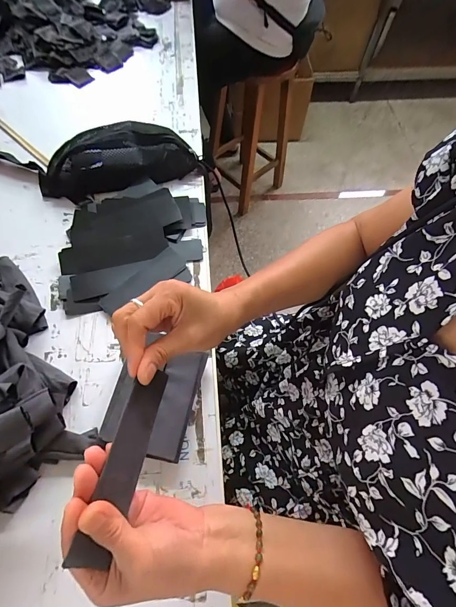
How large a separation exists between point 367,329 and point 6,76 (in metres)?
0.985

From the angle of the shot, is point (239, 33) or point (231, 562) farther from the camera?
point (239, 33)

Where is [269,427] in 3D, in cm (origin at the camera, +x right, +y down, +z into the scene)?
(6.0, 17.8, 47.9)

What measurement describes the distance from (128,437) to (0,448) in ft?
0.584

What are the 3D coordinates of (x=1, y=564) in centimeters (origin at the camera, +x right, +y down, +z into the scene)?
(-26.3, 30.3, 38.8)

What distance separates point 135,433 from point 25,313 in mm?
336

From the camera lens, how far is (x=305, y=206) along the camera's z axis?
1.640m

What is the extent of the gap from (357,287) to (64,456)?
410 mm

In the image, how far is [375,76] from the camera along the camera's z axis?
190.4cm

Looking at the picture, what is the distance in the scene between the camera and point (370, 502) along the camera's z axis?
9.89 inches

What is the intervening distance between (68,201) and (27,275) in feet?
0.555

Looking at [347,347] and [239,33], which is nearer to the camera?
[347,347]

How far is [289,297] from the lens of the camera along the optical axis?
38.5 centimetres

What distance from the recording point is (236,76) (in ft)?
3.377

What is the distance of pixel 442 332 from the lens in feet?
0.733

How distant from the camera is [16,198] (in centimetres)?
64.6

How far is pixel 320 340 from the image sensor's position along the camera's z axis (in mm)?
419

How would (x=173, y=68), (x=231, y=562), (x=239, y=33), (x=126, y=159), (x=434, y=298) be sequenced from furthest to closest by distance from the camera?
(x=239, y=33)
(x=173, y=68)
(x=126, y=159)
(x=231, y=562)
(x=434, y=298)

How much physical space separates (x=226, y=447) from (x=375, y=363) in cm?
34.7

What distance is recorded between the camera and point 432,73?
1966mm

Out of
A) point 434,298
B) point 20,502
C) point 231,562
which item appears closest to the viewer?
point 434,298

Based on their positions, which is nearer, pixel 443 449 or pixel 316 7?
pixel 443 449

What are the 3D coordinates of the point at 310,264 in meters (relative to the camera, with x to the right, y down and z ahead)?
(0.097, -0.046, 0.389)
